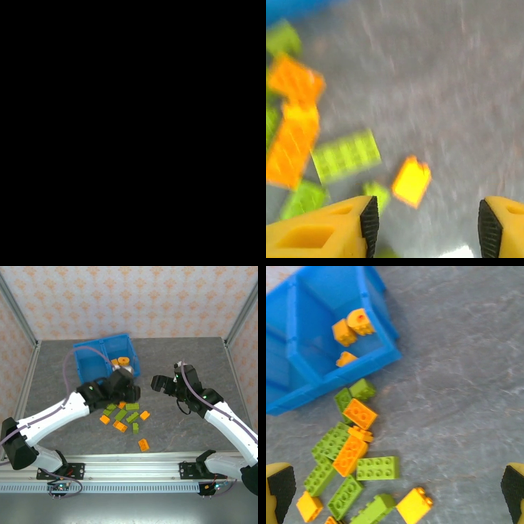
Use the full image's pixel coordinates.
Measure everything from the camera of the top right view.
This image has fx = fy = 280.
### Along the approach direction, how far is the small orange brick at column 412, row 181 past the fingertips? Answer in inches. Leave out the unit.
6.7

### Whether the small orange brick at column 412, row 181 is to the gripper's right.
no

